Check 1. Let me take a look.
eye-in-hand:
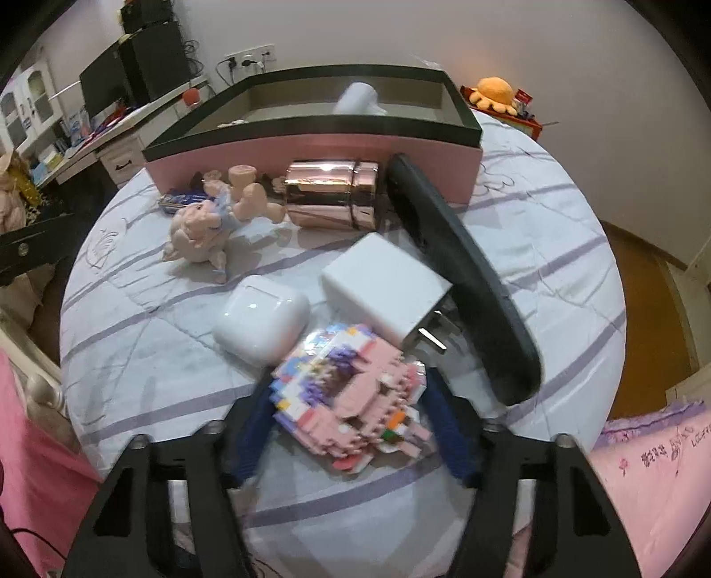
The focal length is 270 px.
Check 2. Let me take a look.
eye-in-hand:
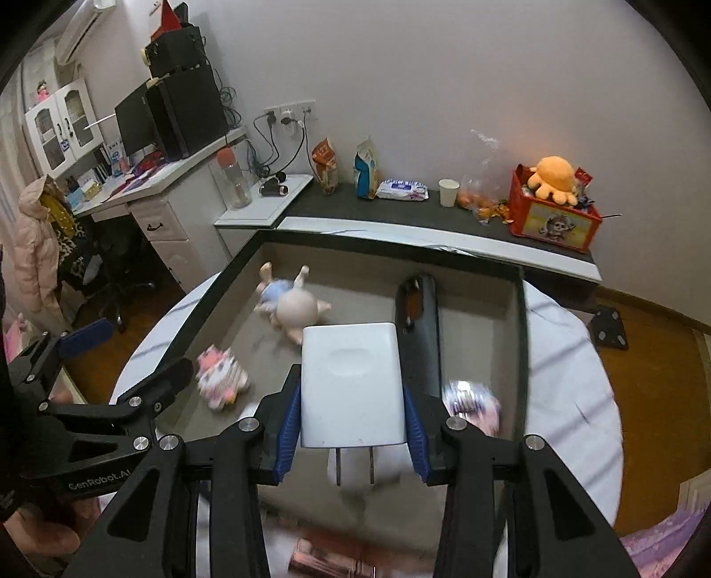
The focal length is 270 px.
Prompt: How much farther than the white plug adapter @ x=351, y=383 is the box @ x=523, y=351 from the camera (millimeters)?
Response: 68 mm

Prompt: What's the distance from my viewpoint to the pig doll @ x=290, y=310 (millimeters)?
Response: 237 mm

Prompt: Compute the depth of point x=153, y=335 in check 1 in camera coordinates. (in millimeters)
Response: 131 mm

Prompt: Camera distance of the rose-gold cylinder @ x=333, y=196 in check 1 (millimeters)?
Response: 141 mm

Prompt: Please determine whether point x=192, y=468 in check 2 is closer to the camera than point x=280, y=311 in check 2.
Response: yes

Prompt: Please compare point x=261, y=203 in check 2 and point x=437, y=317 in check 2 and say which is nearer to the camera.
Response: point x=437, y=317 in check 2

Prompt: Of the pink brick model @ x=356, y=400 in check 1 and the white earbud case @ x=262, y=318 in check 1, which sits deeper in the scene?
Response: the white earbud case

